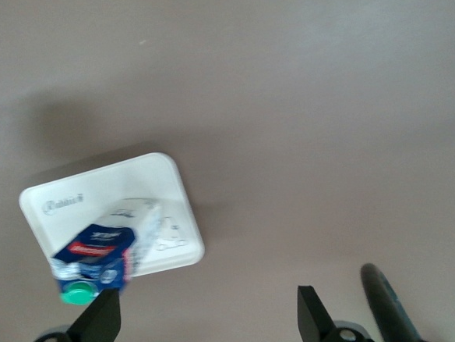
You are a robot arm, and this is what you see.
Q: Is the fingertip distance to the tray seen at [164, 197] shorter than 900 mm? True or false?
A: True
